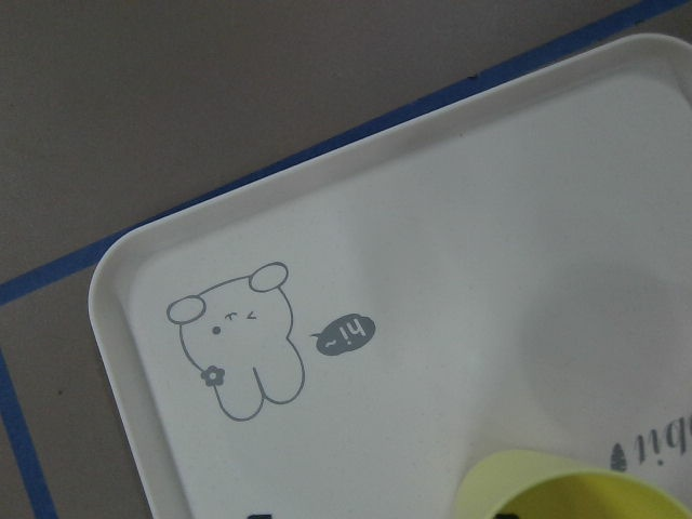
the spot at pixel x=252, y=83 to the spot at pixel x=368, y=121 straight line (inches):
2.4
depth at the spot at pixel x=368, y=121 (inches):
9.7
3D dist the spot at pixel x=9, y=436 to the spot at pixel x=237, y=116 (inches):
7.3
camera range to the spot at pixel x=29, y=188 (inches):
9.8
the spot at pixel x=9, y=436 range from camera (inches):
9.2
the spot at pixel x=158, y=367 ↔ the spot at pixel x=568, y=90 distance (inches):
9.2
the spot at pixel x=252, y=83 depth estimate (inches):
9.9
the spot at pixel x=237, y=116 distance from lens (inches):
9.8
